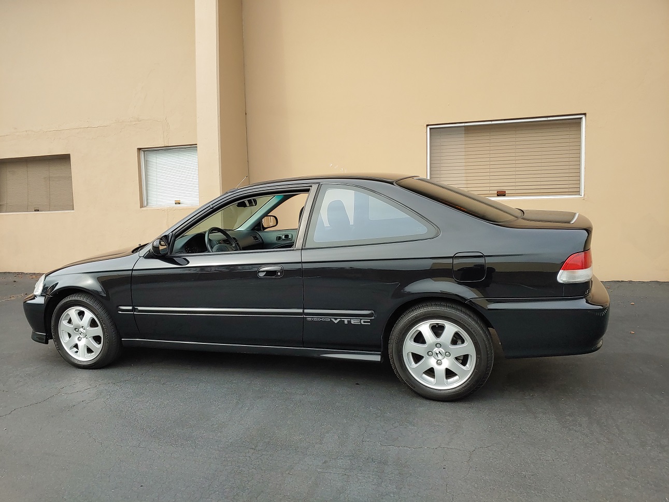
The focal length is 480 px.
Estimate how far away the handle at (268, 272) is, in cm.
303.4
